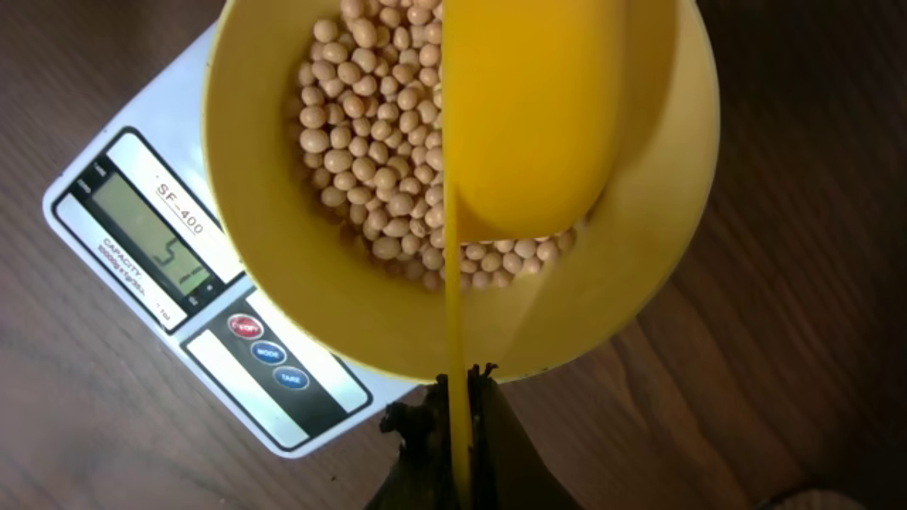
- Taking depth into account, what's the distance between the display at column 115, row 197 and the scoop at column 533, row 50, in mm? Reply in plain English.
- Straight-line distance, the display at column 115, row 197 to the scoop at column 533, row 50: 169 mm.
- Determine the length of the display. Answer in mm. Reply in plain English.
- At full length, the display measures close to 51 mm.
